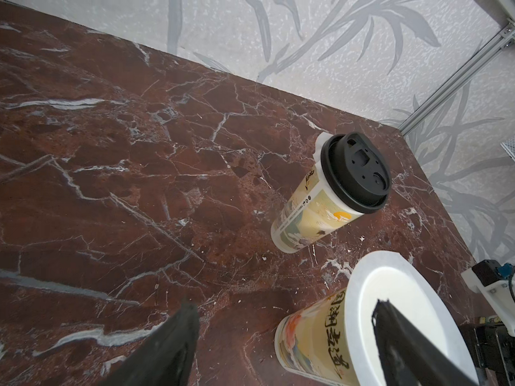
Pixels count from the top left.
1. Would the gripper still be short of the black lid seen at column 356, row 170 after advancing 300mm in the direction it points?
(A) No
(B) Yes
A
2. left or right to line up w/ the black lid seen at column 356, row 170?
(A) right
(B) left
A
